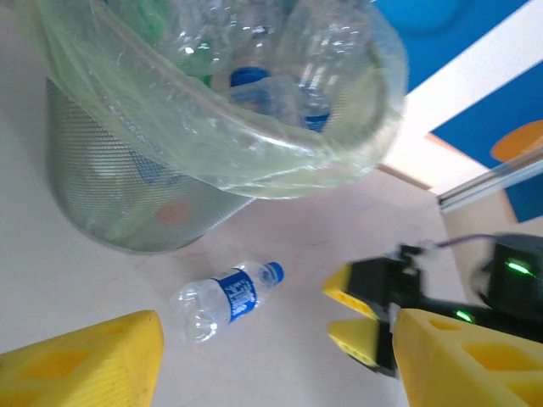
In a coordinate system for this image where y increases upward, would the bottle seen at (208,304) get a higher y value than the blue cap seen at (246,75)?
no
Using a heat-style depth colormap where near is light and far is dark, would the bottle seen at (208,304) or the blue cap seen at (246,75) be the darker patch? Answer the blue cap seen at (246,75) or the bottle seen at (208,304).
the bottle
